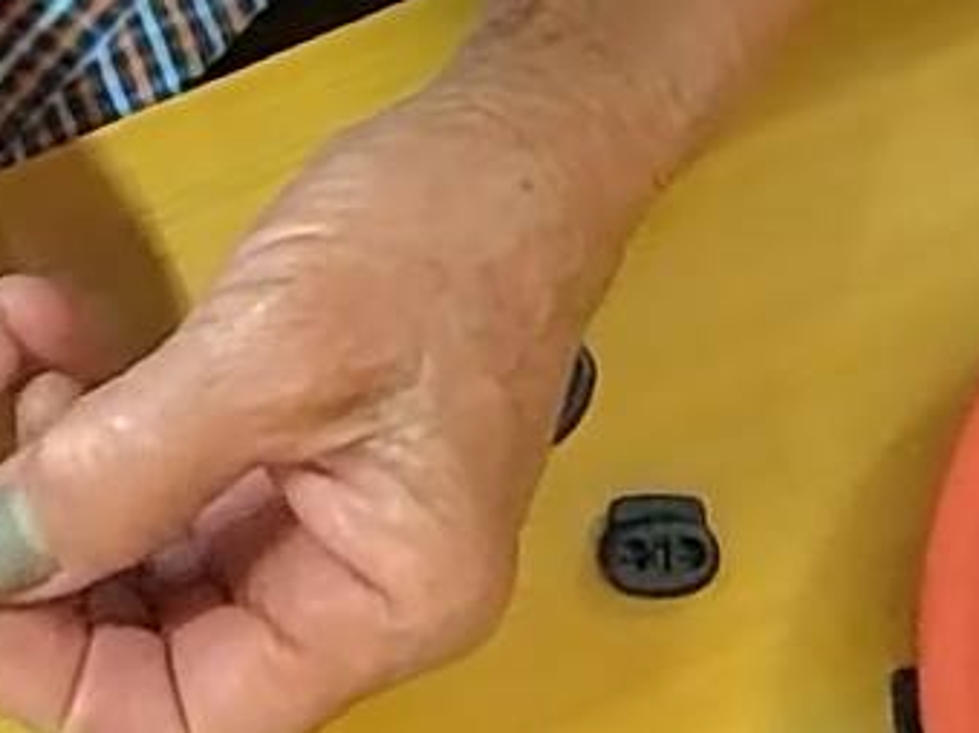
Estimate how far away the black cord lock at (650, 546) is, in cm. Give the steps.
Endpoints: (596, 548), (720, 548)
Physical size ≈ 2.3 cm
Apparent size = 720 − 596 = 124 px
Focal length ≈ 1620 px
Depth = focal length × physical size ÷ apparent size = 1620 × 2.3 ÷ 124 = 30.0 cm
